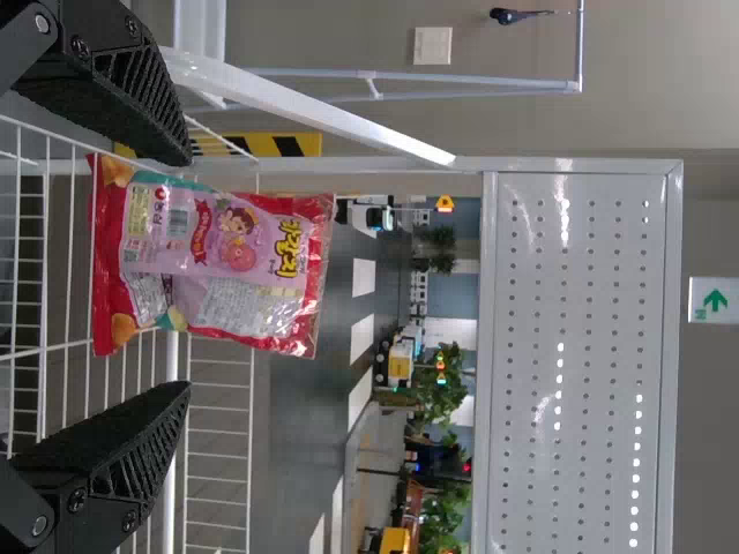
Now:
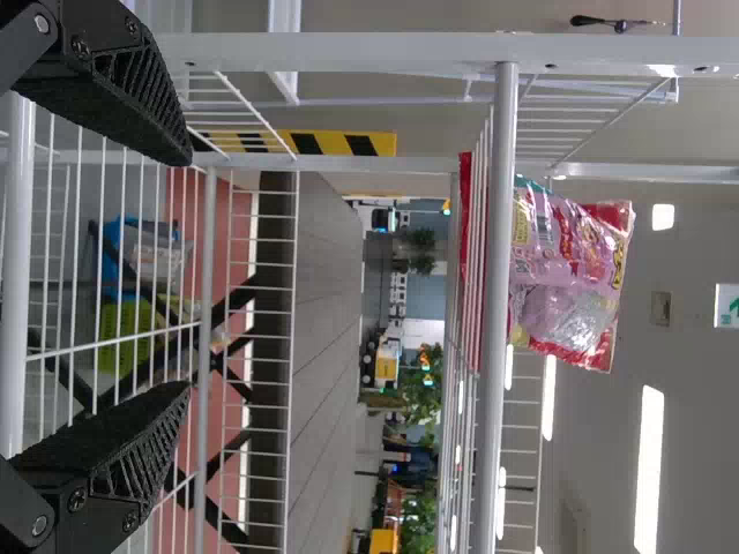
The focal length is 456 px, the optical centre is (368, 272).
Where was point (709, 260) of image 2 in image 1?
out of view
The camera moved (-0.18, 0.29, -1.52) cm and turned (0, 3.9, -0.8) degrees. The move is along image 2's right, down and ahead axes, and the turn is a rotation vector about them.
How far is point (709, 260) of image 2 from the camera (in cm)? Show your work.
Match in image 1: out of view, so can't triangulate
Depth by eye ≈ 217.2 cm
